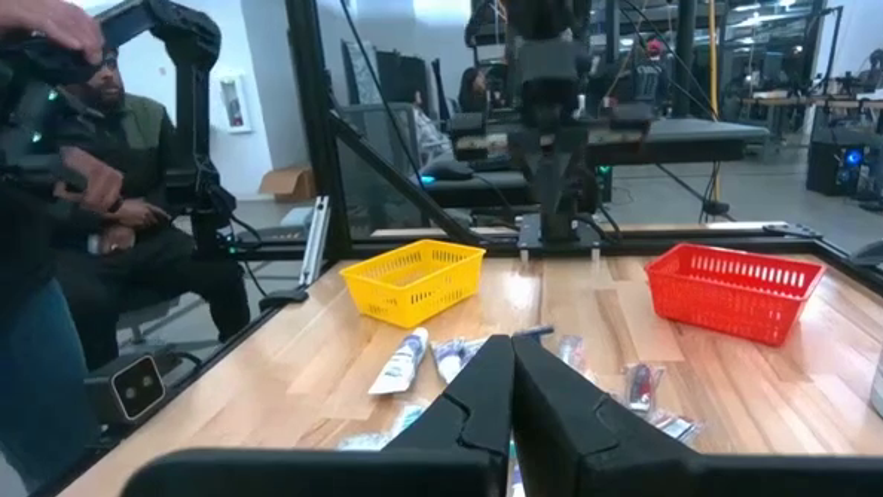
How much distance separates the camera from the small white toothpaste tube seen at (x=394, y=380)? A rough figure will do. 42 cm.
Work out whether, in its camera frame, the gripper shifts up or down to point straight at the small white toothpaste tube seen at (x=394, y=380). Down.
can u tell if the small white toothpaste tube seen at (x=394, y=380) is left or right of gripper Left.
